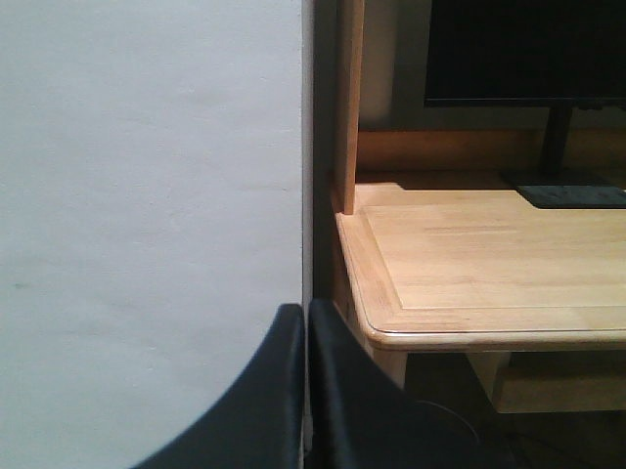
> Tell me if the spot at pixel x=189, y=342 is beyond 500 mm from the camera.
yep
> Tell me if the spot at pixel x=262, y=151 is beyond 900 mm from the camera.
nope
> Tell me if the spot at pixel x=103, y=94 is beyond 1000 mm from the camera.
nope
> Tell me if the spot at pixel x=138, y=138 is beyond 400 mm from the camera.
yep
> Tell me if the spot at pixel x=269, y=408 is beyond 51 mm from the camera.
yep
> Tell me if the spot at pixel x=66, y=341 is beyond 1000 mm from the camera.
nope
